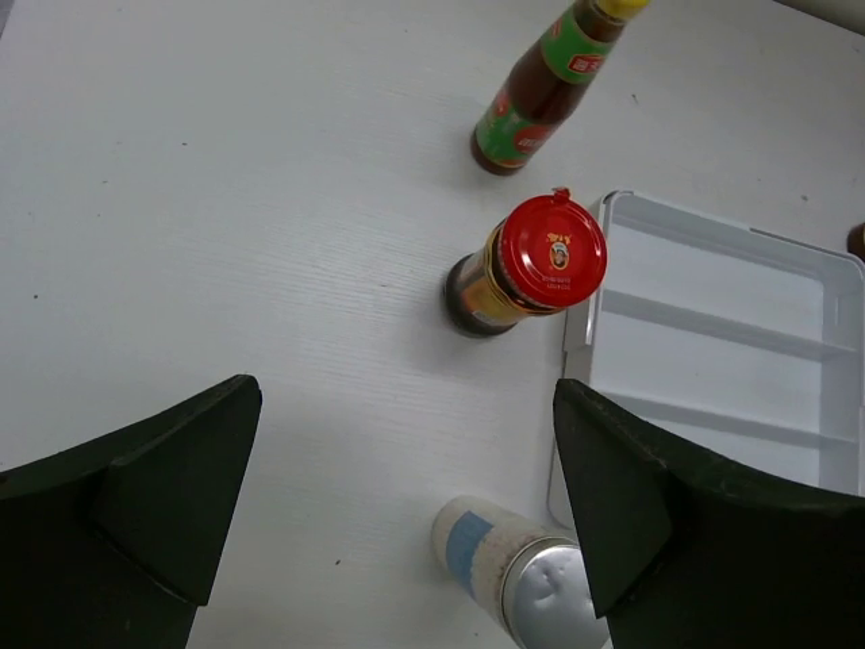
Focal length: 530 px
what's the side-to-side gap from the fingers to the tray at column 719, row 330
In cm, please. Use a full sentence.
The TCP must translate sideways to align with the tray at column 719, row 330, by 26.9 centimeters right.
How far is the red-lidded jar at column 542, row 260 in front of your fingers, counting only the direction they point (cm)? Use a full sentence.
Measured along the approach axis, the fingertips are short of the red-lidded jar at column 542, row 260 by 13.5 centimeters.
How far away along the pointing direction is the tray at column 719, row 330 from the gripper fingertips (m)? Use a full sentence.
The along-axis distance from the fingertips to the tray at column 719, row 330 works out to 0.217 meters.
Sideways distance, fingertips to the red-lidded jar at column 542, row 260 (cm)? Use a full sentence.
The left-right offset of the red-lidded jar at column 542, row 260 with respect to the end effector is 7.1 centimeters right.
